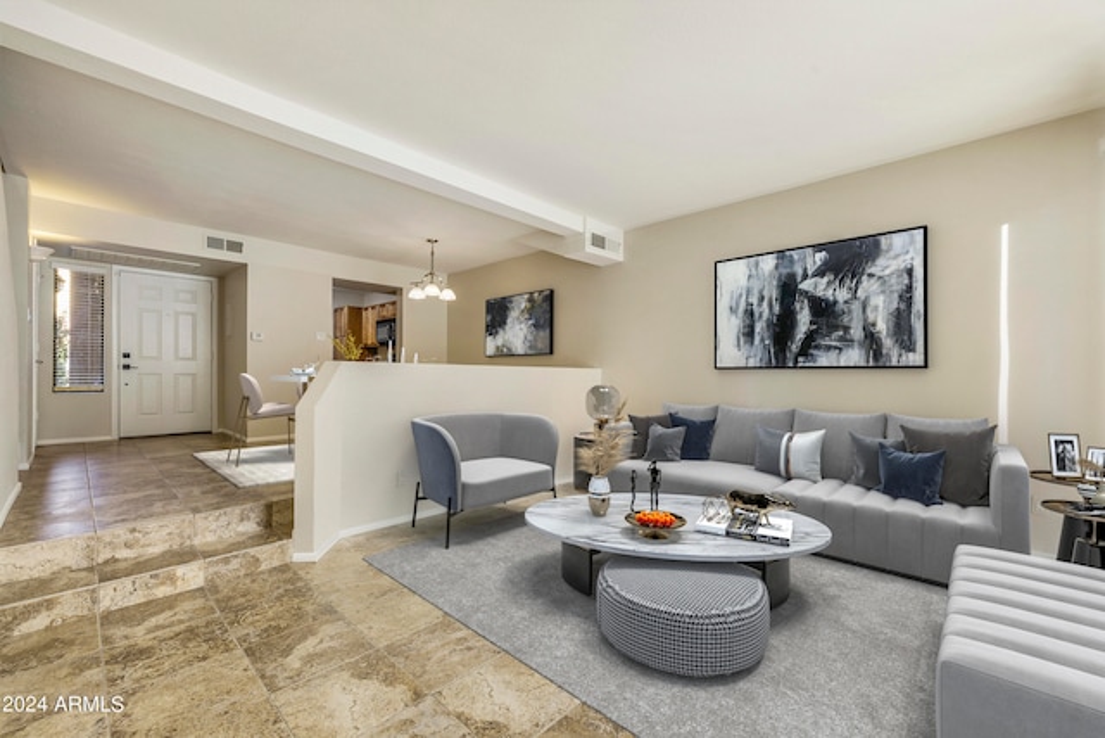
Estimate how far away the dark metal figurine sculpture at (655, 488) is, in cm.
275.7
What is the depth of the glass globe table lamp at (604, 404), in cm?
339.5
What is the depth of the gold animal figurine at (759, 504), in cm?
251.6
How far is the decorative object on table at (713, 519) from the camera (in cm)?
262.1
